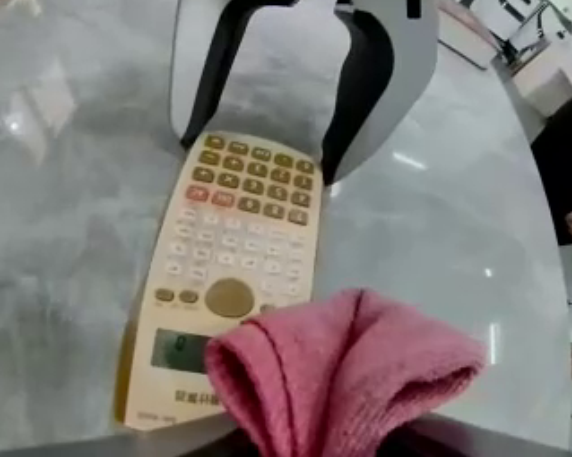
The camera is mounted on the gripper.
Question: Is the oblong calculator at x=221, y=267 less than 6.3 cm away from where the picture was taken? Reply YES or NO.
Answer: NO

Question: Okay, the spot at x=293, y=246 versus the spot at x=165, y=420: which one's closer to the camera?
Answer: the spot at x=165, y=420

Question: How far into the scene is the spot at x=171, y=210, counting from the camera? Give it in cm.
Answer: 12.4 cm

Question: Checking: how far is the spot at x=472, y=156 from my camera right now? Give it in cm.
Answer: 23.9 cm

